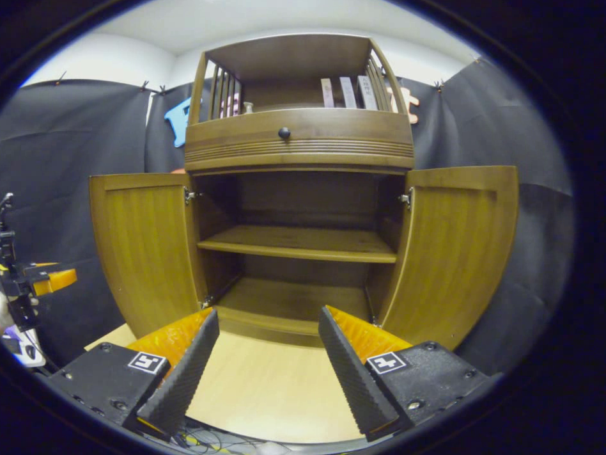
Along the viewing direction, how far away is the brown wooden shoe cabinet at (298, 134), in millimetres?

Approximately 407 millimetres.

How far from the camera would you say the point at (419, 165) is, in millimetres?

889 millimetres.

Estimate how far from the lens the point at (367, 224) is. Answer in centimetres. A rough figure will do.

About 80 centimetres.

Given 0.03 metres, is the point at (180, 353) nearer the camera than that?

no

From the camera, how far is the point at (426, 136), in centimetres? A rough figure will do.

It's about 85 centimetres away.

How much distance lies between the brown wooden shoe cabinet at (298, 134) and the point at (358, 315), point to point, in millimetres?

That's roughly 657 millimetres.

